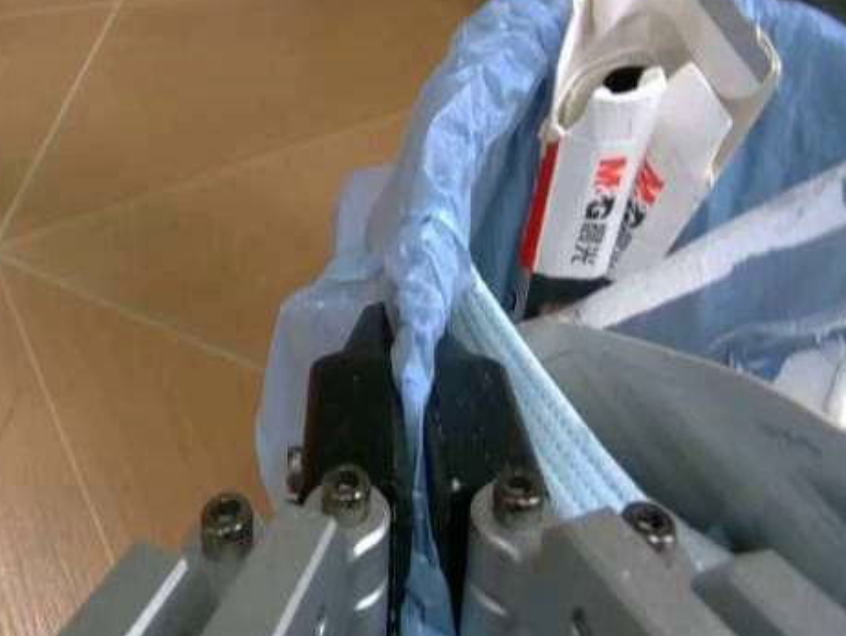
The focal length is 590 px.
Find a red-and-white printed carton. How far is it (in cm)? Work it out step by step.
Location: (629, 136)
Edges: (554, 81), (750, 128)
Size in the image = √((750 - 554)² + (128 - 81)²) = 202 px
Real size ≈ 4.5 cm
Depth = focal length × real size / size in the image = 590 × 4.5 / 202 = 13.1 cm
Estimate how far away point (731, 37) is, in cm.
12.3
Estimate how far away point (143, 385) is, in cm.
35.9
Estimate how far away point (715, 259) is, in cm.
14.7
